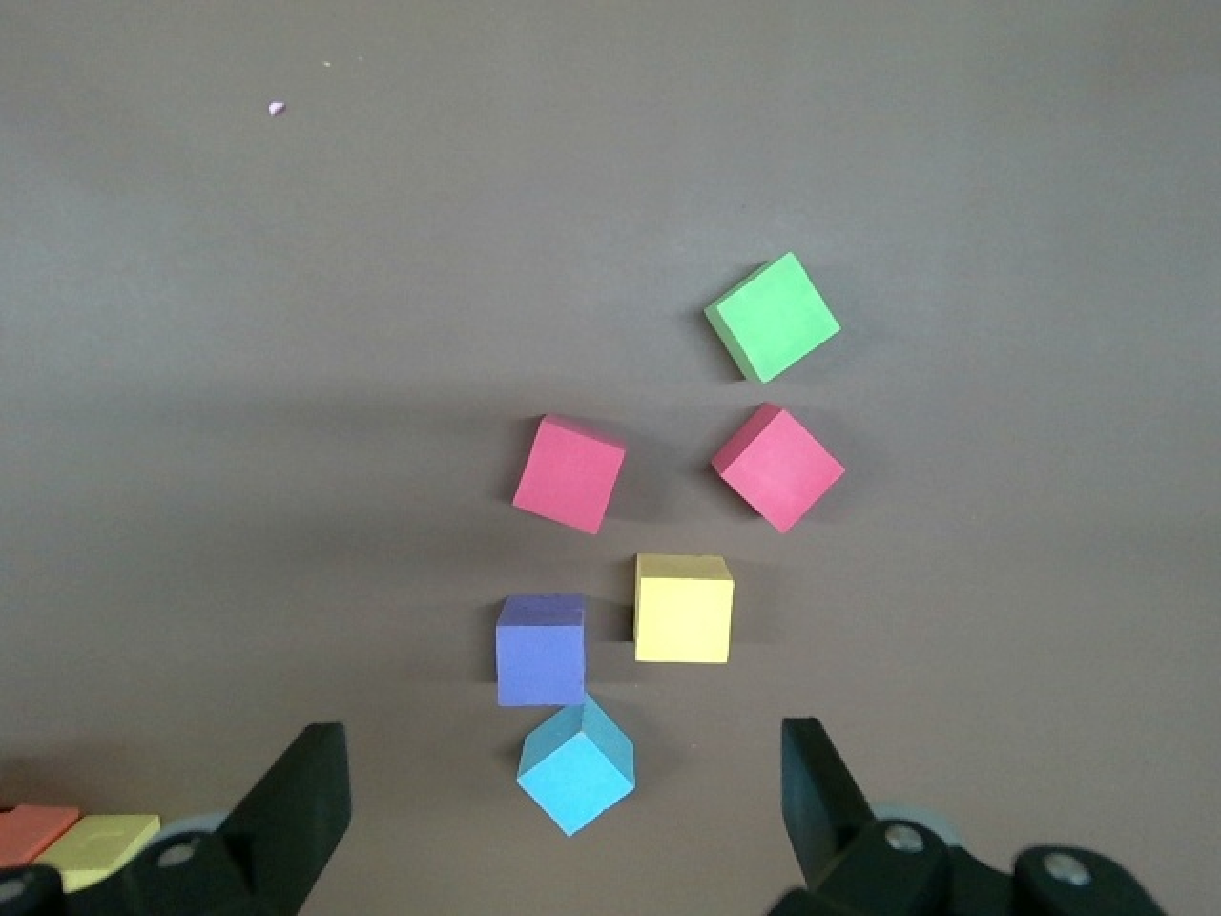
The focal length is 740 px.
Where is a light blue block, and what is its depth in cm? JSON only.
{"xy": [577, 770], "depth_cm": 51.4}
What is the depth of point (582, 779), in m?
0.515
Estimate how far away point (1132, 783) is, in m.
0.581
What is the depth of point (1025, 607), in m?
0.558
